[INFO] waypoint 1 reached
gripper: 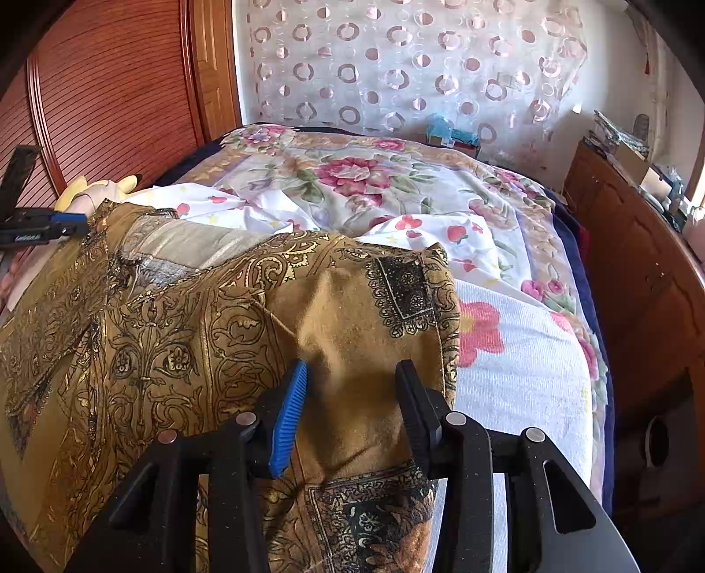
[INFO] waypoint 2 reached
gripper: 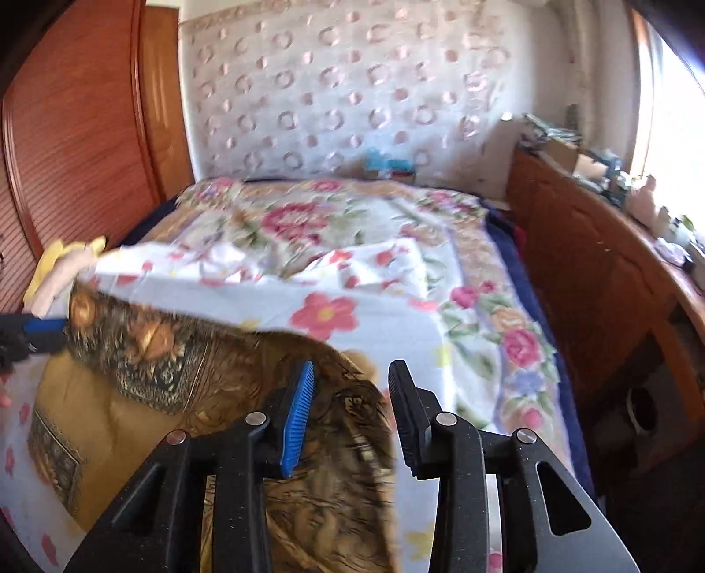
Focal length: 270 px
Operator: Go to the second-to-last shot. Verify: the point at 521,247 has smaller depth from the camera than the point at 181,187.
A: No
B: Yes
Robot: A: No
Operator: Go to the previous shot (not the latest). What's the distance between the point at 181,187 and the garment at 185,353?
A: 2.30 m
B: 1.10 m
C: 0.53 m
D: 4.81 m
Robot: C: 0.53 m
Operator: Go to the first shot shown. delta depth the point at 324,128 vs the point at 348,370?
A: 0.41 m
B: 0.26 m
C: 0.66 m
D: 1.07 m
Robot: D: 1.07 m
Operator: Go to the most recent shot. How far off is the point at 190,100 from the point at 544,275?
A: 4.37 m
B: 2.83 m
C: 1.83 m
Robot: B: 2.83 m
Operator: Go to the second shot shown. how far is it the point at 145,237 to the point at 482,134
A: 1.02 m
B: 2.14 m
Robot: B: 2.14 m
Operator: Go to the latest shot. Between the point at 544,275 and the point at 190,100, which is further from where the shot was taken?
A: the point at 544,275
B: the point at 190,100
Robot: B: the point at 190,100
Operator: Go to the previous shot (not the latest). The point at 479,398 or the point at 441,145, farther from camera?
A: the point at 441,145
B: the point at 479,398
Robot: A: the point at 441,145
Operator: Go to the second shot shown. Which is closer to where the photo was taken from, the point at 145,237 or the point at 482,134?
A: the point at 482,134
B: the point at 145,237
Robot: B: the point at 145,237
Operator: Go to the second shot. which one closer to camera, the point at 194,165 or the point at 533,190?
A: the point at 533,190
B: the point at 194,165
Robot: A: the point at 533,190
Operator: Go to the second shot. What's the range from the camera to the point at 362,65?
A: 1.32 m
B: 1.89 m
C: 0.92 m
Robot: A: 1.32 m
